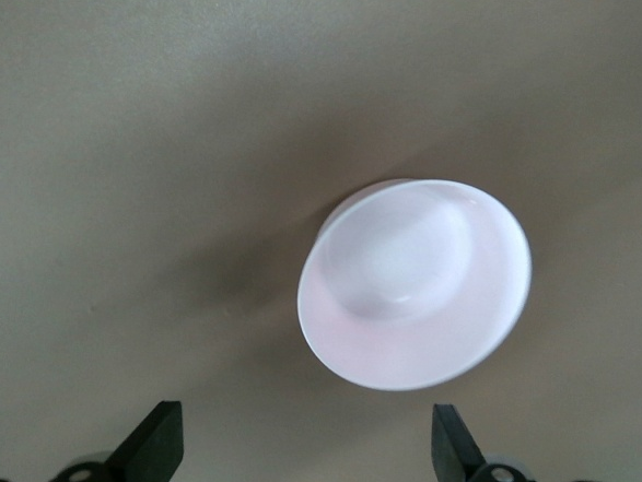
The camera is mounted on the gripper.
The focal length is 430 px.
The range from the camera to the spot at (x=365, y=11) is 0.20 m.
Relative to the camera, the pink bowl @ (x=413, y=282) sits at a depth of 0.26 m.
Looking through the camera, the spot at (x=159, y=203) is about 0.23 m away.
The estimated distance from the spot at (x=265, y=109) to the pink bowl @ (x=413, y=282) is 0.13 m.
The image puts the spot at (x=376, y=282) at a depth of 0.26 m.
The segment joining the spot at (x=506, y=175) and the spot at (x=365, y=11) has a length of 0.12 m.
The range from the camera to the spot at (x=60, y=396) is 0.27 m.
